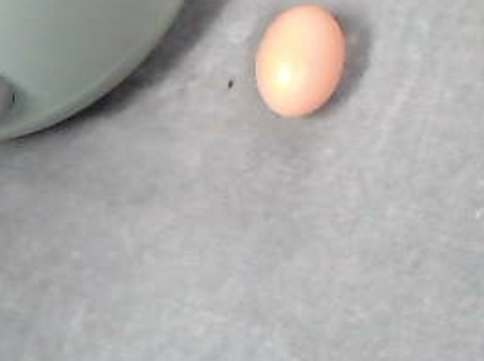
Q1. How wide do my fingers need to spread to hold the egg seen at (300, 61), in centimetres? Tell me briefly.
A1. For the egg seen at (300, 61), the width is 4.4 cm.

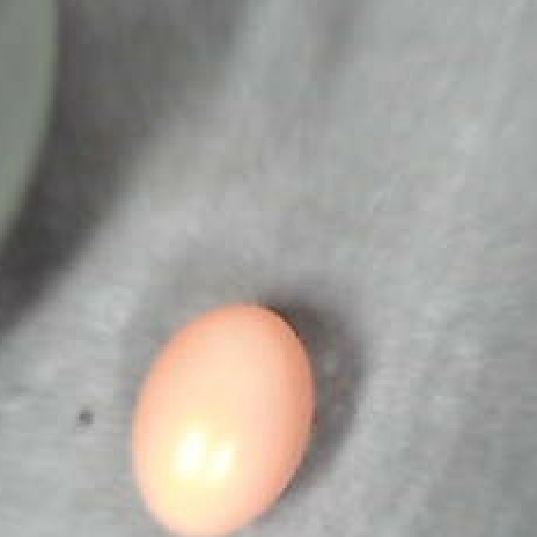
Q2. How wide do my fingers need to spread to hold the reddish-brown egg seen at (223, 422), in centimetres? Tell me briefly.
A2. For the reddish-brown egg seen at (223, 422), the width is 4.4 cm.

